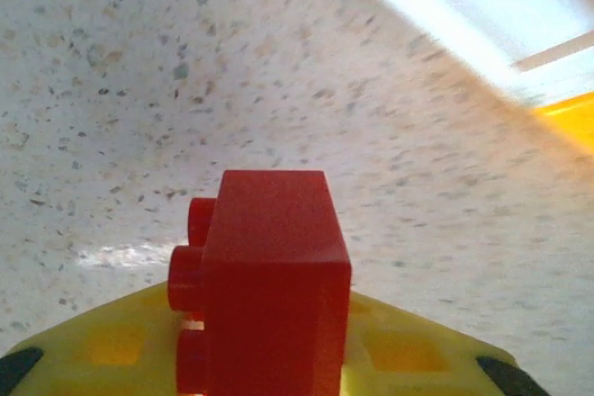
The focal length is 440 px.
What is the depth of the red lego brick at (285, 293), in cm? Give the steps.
Physical span: about 2.8 cm
Opposite edges: (169, 293), (349, 293)
Span in pixels = 349 - 169 = 180 px
Distance from the camera = focal length * physical span / span in pixels = 440 * 2.8 / 180 = 6.8 cm
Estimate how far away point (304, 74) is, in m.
0.133
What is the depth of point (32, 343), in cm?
6.4
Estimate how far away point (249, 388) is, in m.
0.071
